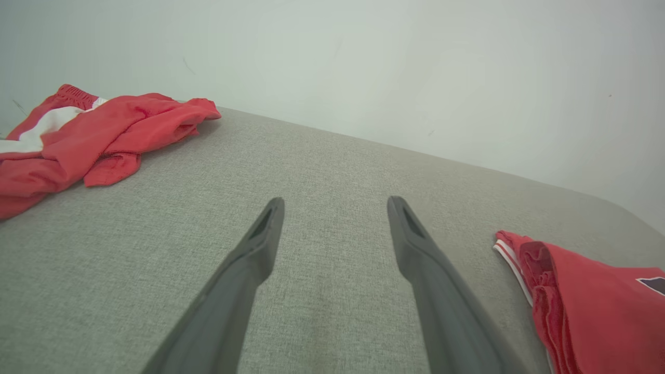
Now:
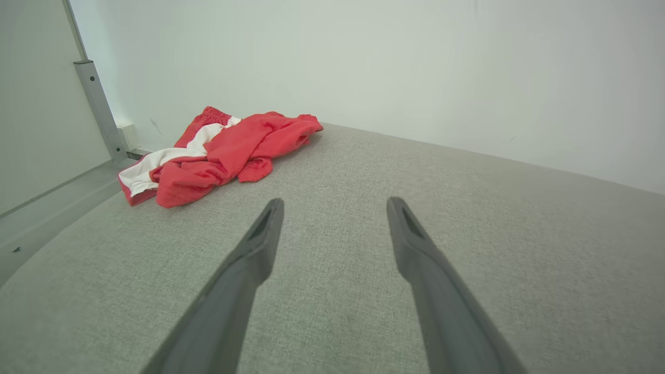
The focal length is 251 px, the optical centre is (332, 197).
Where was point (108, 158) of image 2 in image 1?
out of view
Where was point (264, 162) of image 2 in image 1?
[125, 159]
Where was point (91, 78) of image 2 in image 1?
out of view
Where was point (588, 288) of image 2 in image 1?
[488, 292]
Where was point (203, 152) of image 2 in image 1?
[40, 147]
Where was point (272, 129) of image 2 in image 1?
[145, 115]
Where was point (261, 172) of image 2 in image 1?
[119, 173]
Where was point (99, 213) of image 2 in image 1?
out of view
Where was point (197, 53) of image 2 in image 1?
[71, 18]
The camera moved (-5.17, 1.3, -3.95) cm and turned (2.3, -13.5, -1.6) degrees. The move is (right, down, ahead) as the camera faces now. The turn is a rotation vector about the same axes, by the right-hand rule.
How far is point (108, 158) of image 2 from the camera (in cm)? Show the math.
Same point in image 1: out of view, so can't triangulate
Depth by eye: about 78.1 cm
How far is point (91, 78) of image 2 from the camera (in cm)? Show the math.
Same point in image 1: out of view, so can't triangulate
Depth by eye: about 68.0 cm
